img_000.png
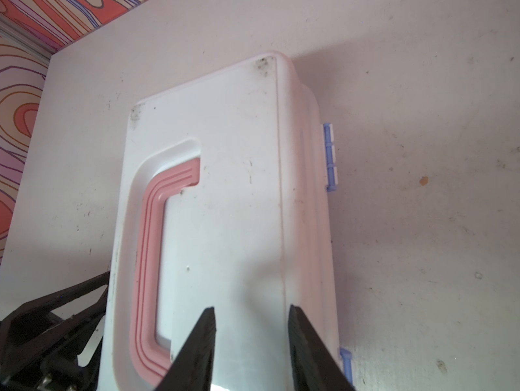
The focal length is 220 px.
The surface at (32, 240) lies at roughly 0.433 metres from the camera.
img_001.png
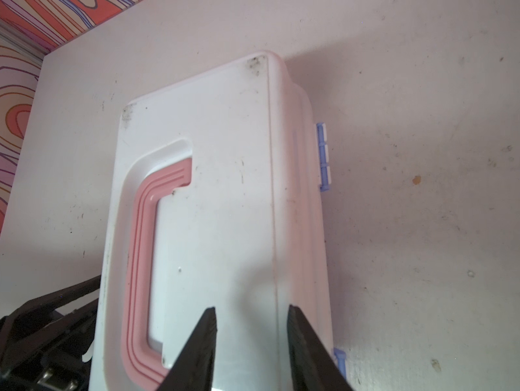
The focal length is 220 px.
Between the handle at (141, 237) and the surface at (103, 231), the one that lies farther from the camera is the surface at (103, 231).
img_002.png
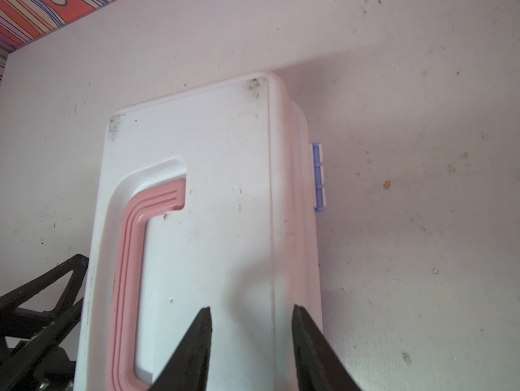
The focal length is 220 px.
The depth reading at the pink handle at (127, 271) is 0.136 metres.
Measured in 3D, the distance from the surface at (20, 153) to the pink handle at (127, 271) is 0.513 metres.
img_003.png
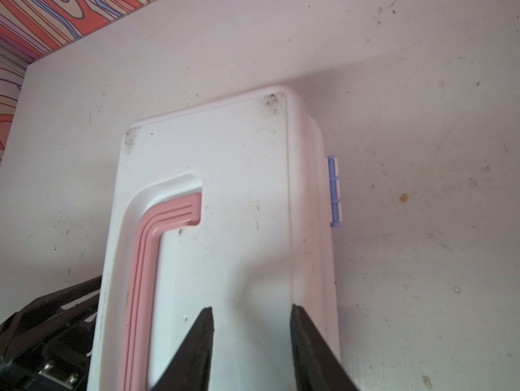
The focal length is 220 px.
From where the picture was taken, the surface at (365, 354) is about 0.193 metres away.
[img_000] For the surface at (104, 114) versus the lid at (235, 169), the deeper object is the surface at (104, 114).
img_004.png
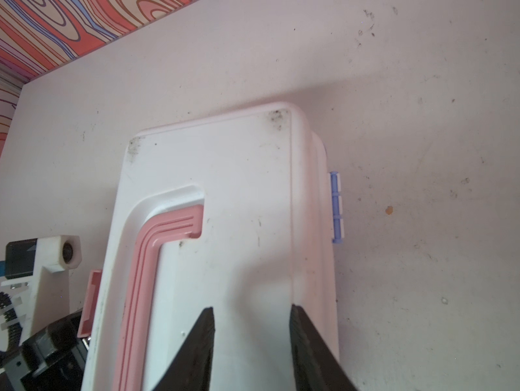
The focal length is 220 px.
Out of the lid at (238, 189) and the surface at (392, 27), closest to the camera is the lid at (238, 189).
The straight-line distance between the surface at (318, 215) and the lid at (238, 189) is 0.047 metres.
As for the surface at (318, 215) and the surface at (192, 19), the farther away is the surface at (192, 19).
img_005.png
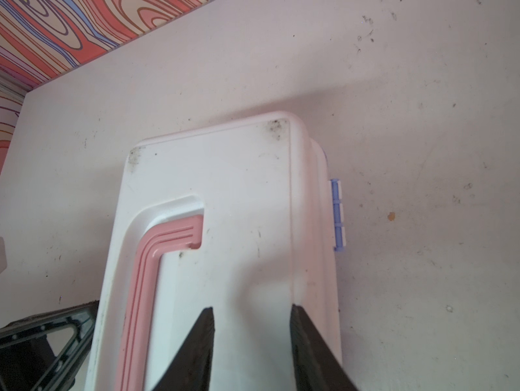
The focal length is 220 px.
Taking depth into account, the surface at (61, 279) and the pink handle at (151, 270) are 0.329 metres apart.
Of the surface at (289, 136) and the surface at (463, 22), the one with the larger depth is the surface at (463, 22).
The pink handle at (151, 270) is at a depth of 0.140 metres.
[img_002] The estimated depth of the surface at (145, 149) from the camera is 0.141 metres.
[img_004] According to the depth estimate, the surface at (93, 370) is 0.129 metres from the camera.
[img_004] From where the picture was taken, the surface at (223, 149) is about 0.136 metres away.
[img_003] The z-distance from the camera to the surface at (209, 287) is 0.115 metres.
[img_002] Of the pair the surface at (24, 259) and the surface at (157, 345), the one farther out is the surface at (24, 259).
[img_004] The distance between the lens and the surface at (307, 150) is 0.125 metres.
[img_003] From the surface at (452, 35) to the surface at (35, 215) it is 0.671 metres.
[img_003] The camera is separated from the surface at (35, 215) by 0.397 metres.
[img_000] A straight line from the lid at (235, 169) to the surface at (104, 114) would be 0.439 metres long.
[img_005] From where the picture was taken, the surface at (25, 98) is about 0.559 metres away.
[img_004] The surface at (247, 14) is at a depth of 0.345 metres.
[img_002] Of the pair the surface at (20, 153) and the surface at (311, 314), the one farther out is the surface at (20, 153).
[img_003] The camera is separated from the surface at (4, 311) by 0.370 metres.
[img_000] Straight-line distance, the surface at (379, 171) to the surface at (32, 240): 0.640 metres.
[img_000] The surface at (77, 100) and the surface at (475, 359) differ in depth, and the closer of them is the surface at (475, 359).
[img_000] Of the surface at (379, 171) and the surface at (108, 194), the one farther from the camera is the surface at (108, 194).
